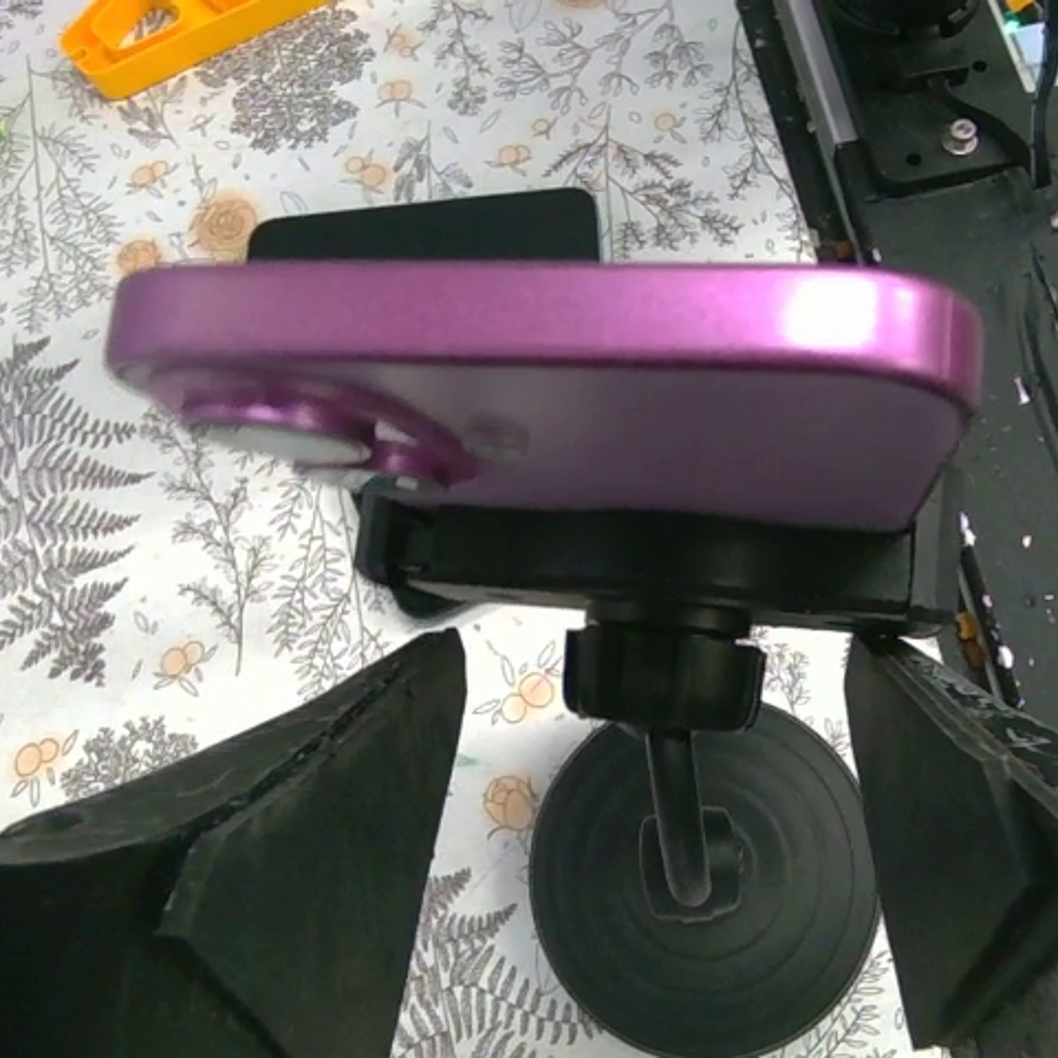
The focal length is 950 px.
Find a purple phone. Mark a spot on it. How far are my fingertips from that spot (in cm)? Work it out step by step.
Where the fingertips would meet: at (647, 658), depth: about 14.9 cm
Purple phone: at (724, 391), depth: about 6.8 cm
Forward = object depth - fingertip depth = 6.8 - 14.9 = -8.1 cm
Right of the fingertips: about 0.7 cm
Down from the fingertips: about -2.9 cm
Distance = sqrt(forward^2 + right^2 + down^2) = sqrt((-8.1)^2 + 0.7^2 + (-2.9)^2) = 8.6 cm
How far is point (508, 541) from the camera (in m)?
0.12
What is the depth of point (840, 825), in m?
0.30
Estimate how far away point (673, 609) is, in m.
0.12
